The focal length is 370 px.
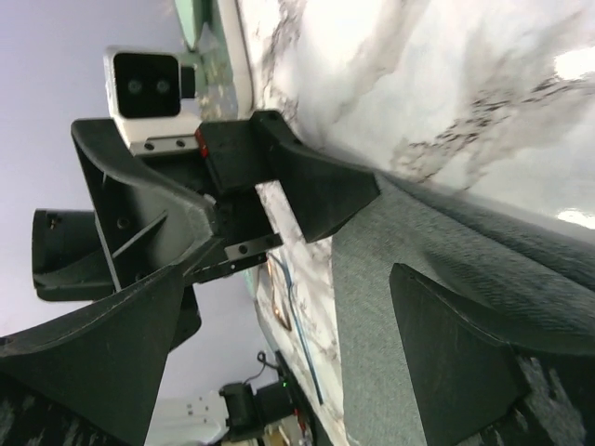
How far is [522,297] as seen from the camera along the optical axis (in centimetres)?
11.5

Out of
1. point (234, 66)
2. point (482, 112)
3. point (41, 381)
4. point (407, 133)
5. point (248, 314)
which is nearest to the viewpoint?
point (41, 381)

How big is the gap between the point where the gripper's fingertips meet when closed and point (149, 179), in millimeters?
73

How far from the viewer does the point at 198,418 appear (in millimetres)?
546

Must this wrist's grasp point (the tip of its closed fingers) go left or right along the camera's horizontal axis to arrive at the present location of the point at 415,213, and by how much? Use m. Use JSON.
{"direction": "right", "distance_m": 0.056}

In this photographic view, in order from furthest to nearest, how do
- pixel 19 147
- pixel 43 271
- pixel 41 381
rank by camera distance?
1. pixel 19 147
2. pixel 43 271
3. pixel 41 381

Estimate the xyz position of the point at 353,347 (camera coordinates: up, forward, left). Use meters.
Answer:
(-0.087, 0.259, -0.038)

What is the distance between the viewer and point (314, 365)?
44.7 cm

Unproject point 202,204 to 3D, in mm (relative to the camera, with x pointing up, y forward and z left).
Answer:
(7, 135, 36)

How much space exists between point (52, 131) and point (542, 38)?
0.811m

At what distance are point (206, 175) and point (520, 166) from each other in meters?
0.190

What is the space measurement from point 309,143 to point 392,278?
14.7 cm

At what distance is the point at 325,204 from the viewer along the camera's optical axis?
0.215 meters

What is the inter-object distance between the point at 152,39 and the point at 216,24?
0.357m

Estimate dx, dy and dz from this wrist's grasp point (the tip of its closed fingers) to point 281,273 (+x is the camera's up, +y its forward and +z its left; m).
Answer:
(-0.046, 0.343, 0.019)

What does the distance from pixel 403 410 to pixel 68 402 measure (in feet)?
0.643

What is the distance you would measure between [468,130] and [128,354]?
0.128 meters

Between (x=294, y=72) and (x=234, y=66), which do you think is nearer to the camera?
(x=294, y=72)

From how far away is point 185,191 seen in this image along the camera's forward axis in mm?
147

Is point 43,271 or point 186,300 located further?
point 186,300

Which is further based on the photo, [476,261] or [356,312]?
[356,312]

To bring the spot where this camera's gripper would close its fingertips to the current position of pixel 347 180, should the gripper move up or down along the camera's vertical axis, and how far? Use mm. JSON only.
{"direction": "up", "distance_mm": 43}

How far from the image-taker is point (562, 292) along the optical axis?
10.2 centimetres

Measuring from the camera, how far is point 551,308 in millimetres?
106

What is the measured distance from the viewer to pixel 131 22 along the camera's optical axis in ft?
2.263

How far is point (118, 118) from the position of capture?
233 mm

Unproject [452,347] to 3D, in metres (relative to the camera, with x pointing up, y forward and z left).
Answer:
(-0.030, 0.090, -0.038)
